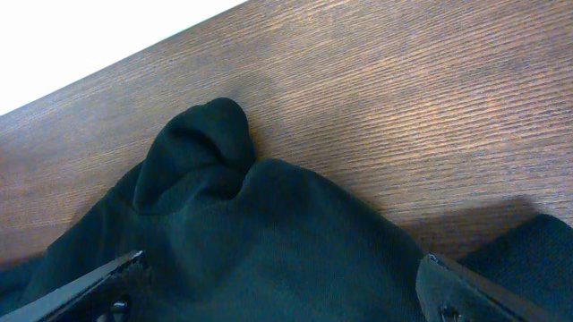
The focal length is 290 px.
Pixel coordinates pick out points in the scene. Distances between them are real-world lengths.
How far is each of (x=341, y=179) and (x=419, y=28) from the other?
10.0 centimetres

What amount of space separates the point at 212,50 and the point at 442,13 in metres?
0.162

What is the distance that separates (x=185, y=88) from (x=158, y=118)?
0.118 ft

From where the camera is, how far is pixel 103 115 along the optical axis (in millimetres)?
276

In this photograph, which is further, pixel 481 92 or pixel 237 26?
pixel 237 26

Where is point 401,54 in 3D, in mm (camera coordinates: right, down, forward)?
(70, -63, 171)

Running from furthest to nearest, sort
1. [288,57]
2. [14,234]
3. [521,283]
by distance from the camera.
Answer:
[14,234], [288,57], [521,283]

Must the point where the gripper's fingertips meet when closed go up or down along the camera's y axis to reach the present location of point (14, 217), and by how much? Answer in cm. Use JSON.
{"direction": "down", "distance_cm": 2.8}

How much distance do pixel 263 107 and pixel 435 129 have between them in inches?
4.32

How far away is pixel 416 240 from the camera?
0.155 meters

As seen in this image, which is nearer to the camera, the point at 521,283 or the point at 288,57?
the point at 521,283

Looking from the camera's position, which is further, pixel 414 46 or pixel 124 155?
pixel 124 155

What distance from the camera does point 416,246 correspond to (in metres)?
0.152

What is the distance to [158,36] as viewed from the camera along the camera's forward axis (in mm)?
258

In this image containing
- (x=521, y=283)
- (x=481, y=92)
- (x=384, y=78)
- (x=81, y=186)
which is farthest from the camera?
(x=81, y=186)

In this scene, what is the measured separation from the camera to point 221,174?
0.191 m

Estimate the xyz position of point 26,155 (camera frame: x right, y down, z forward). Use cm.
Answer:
(-28.9, -0.6, 32.2)

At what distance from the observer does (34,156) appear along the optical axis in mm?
315

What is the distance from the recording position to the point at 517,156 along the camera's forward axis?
0.142 meters

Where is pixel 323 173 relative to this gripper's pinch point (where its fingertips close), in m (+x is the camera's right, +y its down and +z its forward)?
(0.025, -0.026, 0.086)

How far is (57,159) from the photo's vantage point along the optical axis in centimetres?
29.7

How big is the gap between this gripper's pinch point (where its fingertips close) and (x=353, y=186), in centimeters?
9.0

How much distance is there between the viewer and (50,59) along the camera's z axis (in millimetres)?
285

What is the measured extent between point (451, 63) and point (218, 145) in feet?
0.488

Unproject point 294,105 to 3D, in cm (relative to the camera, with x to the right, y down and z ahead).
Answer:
(0.7, -3.7, 19.5)

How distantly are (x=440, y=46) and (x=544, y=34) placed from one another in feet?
0.151

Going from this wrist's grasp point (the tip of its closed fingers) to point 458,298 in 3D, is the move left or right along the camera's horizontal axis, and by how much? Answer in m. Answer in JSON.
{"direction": "right", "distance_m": 0.046}
